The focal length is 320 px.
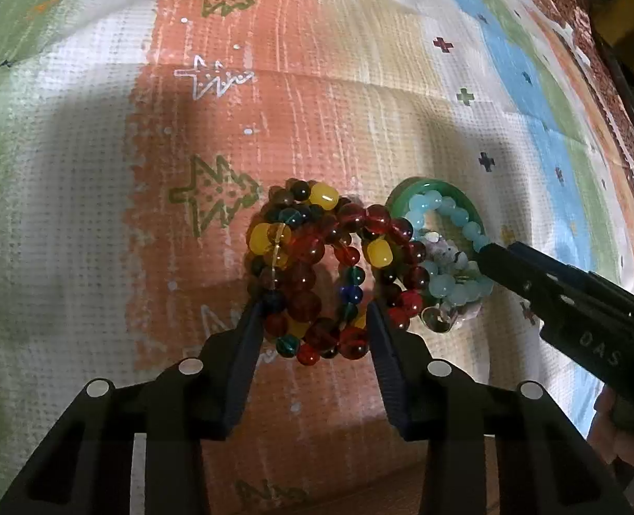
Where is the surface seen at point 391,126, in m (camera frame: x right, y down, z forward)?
(0.047, -0.080, 0.182)

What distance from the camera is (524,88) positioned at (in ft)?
0.861

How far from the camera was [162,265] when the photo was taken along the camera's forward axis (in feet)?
0.402

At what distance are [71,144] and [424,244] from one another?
184mm

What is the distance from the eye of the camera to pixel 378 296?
0.513 ft

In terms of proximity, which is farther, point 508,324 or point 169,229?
point 508,324

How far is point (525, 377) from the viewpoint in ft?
0.588

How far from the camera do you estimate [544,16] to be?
481mm

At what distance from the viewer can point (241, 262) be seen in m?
0.135

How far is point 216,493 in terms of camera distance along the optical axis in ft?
0.353

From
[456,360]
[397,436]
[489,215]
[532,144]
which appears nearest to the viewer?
[397,436]

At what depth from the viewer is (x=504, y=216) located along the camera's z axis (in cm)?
20.5

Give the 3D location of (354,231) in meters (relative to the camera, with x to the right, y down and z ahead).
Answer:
(0.018, -0.012, 0.152)

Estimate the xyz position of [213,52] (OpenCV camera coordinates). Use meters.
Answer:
(-0.059, -0.115, 0.147)

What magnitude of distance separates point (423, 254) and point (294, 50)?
0.144 meters

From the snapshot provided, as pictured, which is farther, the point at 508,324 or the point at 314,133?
the point at 508,324

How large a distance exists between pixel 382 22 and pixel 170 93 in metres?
0.180

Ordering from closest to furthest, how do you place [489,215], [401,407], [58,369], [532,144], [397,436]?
[401,407]
[58,369]
[397,436]
[489,215]
[532,144]

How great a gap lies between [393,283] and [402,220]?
0.032 m

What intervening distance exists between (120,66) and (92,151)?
0.053 meters

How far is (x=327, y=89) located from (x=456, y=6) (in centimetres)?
27.2

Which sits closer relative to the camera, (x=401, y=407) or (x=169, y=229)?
(x=401, y=407)

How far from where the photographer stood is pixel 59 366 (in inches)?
3.74
